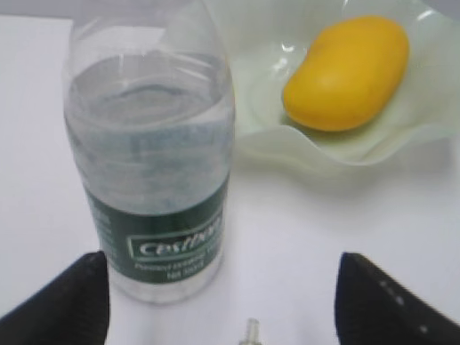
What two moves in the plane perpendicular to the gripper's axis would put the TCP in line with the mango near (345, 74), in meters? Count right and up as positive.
[+0.078, +0.029]
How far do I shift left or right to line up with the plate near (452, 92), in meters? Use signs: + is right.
+0.147
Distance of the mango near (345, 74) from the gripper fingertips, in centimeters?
18.6
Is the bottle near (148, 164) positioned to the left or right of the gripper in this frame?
left
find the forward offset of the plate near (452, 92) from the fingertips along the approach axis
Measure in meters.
0.174
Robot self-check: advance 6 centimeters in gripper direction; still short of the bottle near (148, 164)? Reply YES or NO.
NO.
